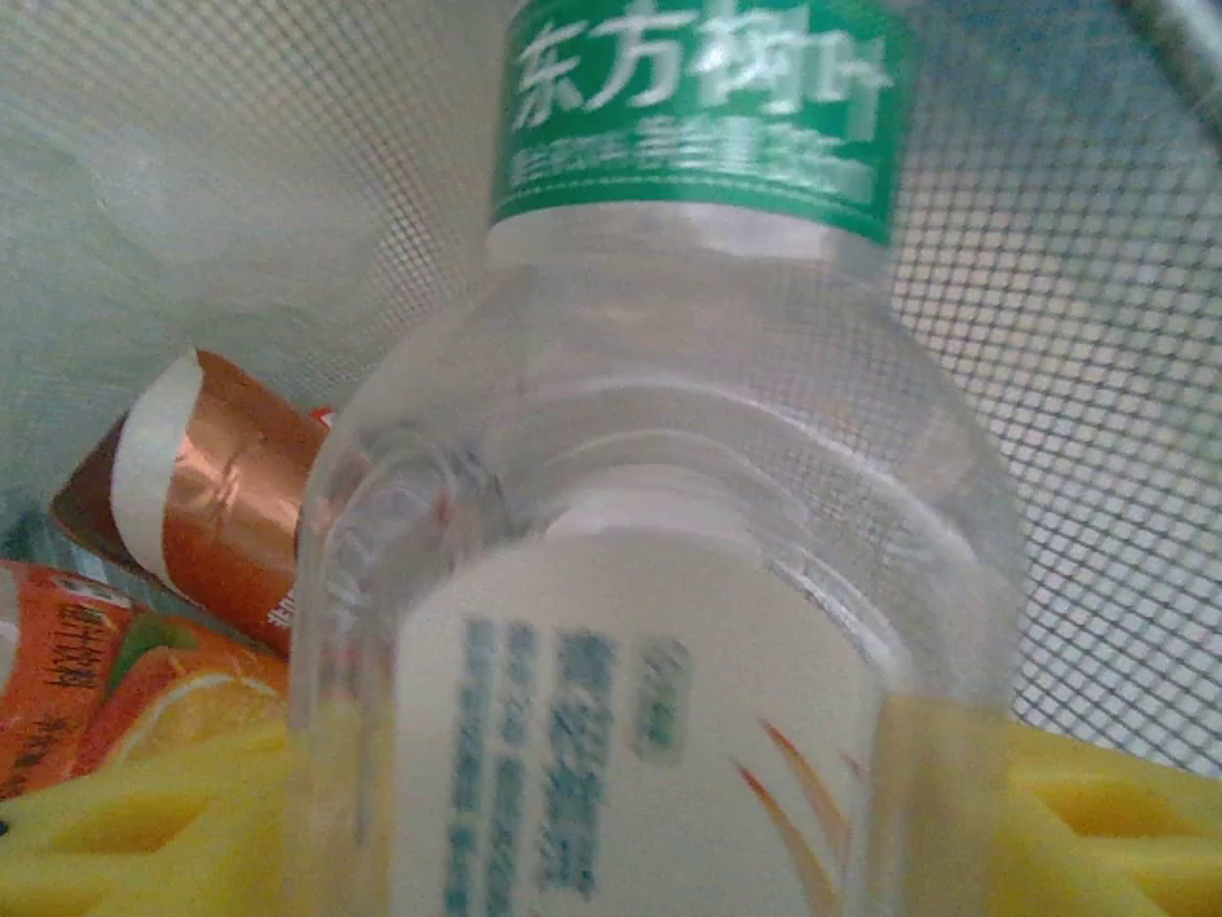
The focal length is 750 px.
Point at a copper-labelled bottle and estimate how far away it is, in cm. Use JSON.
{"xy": [220, 497], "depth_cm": 17.5}
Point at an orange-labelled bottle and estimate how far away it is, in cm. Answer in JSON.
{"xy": [77, 669], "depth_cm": 13.5}
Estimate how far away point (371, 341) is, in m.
0.215
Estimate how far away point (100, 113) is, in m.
0.127
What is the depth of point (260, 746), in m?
0.077
